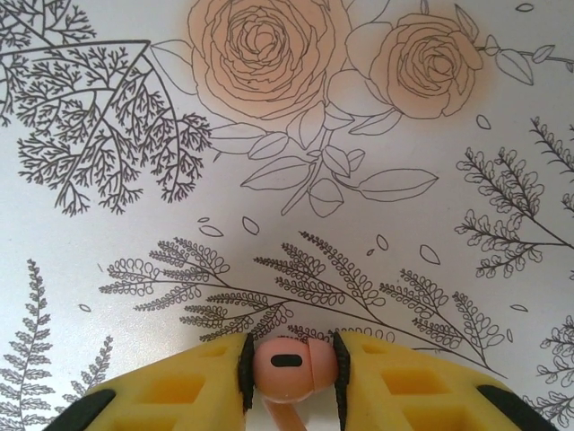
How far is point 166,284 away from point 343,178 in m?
0.054

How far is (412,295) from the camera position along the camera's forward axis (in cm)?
9.3

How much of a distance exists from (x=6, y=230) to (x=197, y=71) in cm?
6.4

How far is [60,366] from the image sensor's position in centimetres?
9.3

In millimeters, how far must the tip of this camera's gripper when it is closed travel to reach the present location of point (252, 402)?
20

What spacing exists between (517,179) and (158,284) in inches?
3.87

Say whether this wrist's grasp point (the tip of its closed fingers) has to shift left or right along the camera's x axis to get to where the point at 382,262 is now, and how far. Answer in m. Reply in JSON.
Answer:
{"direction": "right", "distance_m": 0.023}

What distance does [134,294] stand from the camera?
3.61 inches

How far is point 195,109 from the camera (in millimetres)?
88

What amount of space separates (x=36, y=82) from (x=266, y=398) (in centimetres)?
9.8

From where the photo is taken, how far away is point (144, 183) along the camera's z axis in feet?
0.293

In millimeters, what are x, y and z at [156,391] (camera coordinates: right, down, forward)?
(-26, 35, 69)

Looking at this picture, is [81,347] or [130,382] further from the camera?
[81,347]

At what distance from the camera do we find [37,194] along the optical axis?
0.089 meters

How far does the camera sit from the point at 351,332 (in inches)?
3.50

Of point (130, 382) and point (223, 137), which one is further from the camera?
point (223, 137)

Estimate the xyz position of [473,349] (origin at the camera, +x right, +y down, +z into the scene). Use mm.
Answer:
(50, 37, 95)

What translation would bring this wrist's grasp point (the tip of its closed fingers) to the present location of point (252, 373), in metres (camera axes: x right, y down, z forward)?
(-0.011, 0.005, -0.003)

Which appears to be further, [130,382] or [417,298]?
[417,298]

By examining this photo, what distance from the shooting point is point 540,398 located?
3.79 inches

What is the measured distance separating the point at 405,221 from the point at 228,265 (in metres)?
0.048

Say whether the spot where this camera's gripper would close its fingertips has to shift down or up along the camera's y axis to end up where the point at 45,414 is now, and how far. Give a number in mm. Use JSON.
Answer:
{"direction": "down", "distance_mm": 18}

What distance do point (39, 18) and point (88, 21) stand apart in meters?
0.012

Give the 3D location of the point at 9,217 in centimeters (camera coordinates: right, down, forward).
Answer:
(-7.2, 0.1, 8.9)

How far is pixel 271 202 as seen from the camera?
0.090 meters
